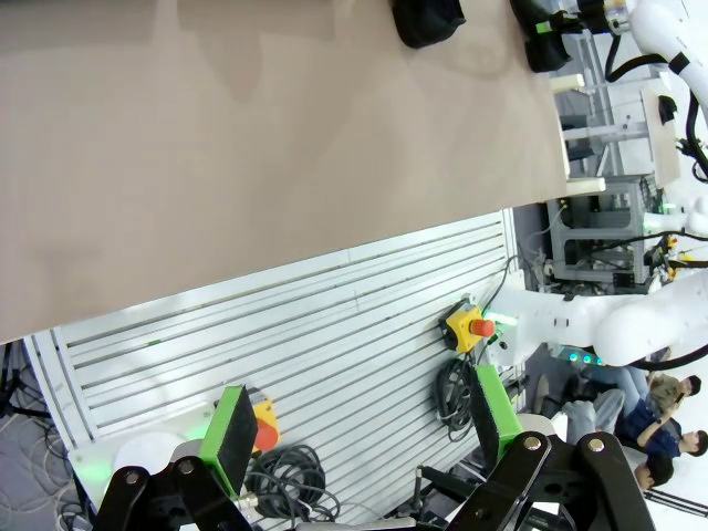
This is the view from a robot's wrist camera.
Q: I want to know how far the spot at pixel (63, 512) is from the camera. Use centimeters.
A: 91.3 centimeters
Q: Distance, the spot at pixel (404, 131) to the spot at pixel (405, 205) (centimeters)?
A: 11.2 centimeters
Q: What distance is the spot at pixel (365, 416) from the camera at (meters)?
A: 0.737 meters
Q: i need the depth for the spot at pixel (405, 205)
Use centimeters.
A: 57.7 centimeters
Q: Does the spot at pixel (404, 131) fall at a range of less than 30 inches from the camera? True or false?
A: true
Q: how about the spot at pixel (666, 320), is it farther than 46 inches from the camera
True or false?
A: false
